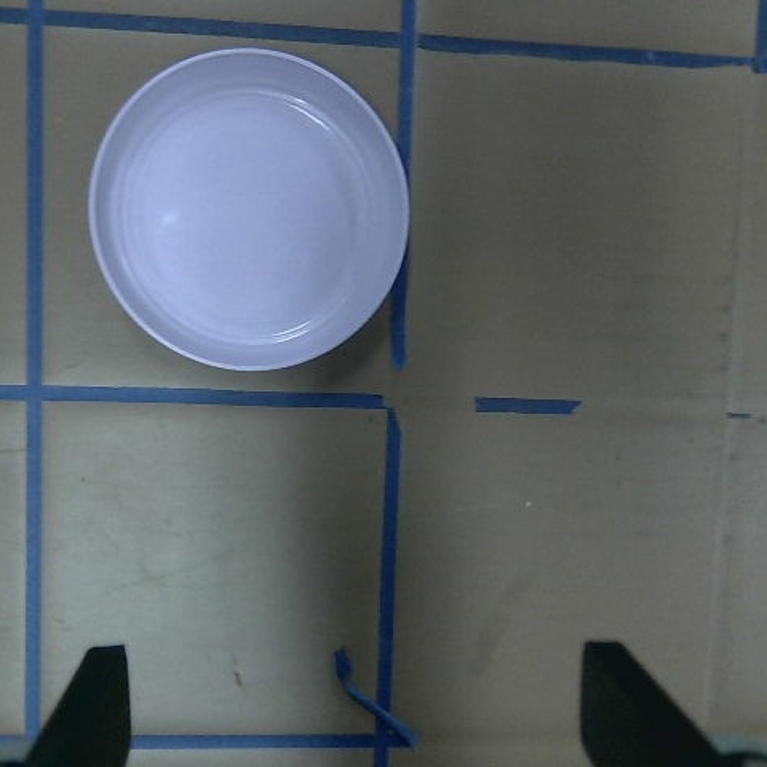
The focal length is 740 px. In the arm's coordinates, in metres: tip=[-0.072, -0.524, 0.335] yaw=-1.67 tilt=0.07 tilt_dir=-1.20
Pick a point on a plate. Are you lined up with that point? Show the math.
Plate: pixel (250, 192)
Where the gripper would land: (289, 433)
Offset right in the picture ~ -0.024 m
Offset up in the picture ~ 0.161 m
Picture right, in the arm's axes = (cos(yaw), sin(yaw)) = (cos(-1.67), sin(-1.67)) = (-0.099, -0.995)
Picture up, in the arm's axes = (-sin(yaw), cos(yaw)) = (0.995, -0.099)
Move = offset right * picture right + offset up * picture up = -0.024 * (-0.099, -0.995) + 0.161 * (0.995, -0.099) = (0.163, 0.008) m
New position = tip + move = (-0.072, -0.524) + (0.163, 0.008) = (0.091, -0.516) m
Distance to move = sqrt(0.163**2 + 0.008**2) = 0.163 m
Lined up (within 0.02 m)? 0.163 >= 0.02, so no
